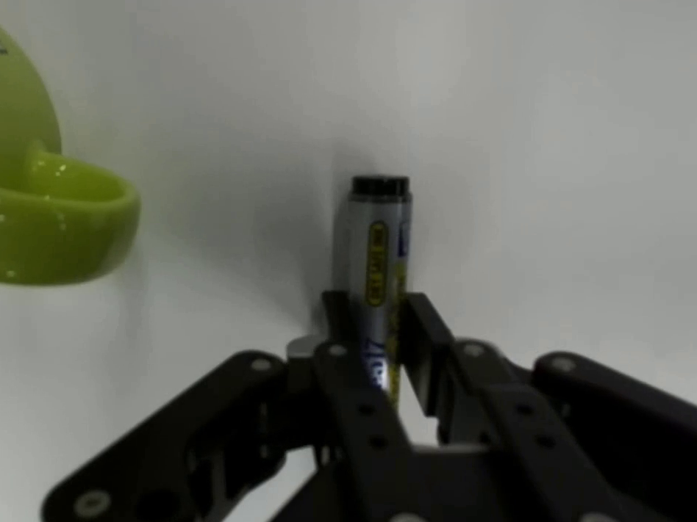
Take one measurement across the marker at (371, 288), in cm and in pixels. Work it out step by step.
True size: about 1.6 cm
Opposite edges: (349, 287), (405, 291)
Size in pixels = sqrt((405 - 349)^2 + (291 - 287)^2) = 56 px
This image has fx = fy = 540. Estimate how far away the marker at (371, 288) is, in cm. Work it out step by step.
Depth = focal length * true size / size in pixels = 540 * 1.6 / 56 = 15.4 cm
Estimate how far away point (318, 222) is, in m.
0.172
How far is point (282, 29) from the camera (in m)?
0.159
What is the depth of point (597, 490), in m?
0.076
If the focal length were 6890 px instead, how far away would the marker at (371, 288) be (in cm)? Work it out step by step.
Depth = focal length * true size / size in pixels = 6890 * 1.6 / 56 = 196.9 cm
